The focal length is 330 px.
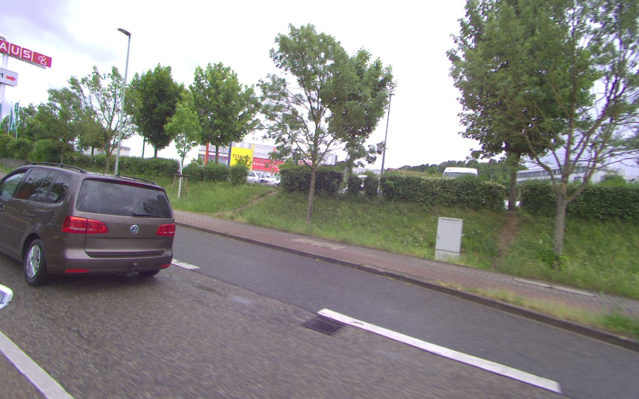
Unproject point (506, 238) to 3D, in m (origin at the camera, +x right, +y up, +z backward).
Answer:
(7.12, -1.12, -12.59)

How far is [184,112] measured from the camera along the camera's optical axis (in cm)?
1925

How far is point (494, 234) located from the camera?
12673mm

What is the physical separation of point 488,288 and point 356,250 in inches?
168

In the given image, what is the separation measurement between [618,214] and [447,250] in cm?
652

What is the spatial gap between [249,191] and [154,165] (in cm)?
1016

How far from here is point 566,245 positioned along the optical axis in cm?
1133

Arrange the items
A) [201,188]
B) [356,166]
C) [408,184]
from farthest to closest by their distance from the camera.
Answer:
[201,188] > [408,184] > [356,166]

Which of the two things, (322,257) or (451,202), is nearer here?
(322,257)

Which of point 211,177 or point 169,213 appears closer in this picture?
point 169,213

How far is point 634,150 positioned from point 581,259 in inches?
154

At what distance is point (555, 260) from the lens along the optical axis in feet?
32.4

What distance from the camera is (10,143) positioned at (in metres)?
44.4

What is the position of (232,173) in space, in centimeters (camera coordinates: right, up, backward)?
(-581, 223, -2159)

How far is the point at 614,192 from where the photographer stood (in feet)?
38.3

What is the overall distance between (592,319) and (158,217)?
24.0 feet

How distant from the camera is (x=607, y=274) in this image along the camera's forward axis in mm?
8981

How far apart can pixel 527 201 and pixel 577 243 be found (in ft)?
7.46

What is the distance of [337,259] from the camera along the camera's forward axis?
856 cm

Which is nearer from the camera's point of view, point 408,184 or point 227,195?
point 408,184

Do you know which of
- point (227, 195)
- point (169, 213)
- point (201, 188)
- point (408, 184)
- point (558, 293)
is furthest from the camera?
point (201, 188)

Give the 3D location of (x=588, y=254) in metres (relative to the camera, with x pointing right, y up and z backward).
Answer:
(8.87, -1.47, -10.87)

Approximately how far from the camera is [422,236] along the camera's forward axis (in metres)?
13.1
